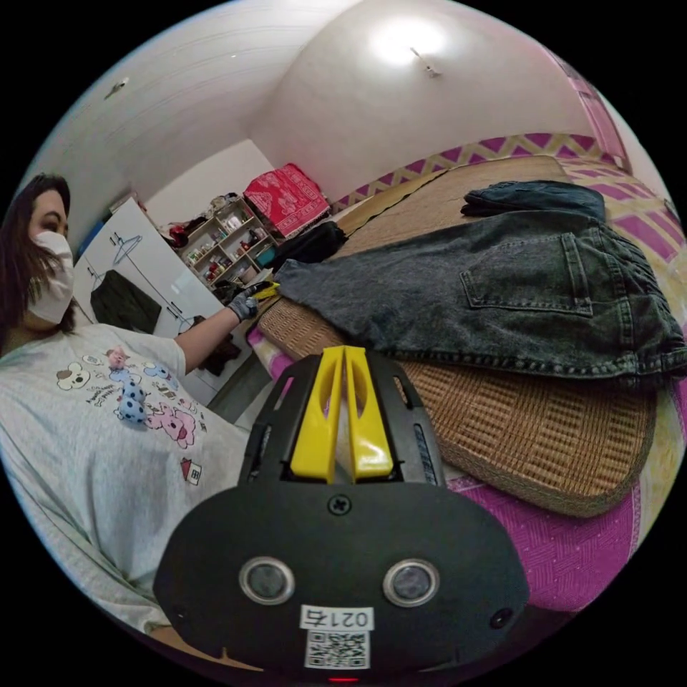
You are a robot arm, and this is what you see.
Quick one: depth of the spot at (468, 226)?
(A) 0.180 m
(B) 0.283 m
(B)
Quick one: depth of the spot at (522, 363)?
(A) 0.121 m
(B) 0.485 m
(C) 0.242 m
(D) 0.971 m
(A)
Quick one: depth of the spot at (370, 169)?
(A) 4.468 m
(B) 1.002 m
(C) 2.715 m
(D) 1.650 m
(D)
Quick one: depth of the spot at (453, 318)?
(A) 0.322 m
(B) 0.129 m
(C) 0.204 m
(C)
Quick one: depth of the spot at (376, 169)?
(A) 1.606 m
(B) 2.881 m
(A)
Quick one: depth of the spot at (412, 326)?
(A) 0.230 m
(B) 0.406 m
(A)
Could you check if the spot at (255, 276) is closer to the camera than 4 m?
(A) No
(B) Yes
(B)
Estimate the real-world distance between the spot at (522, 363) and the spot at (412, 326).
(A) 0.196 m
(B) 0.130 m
(B)
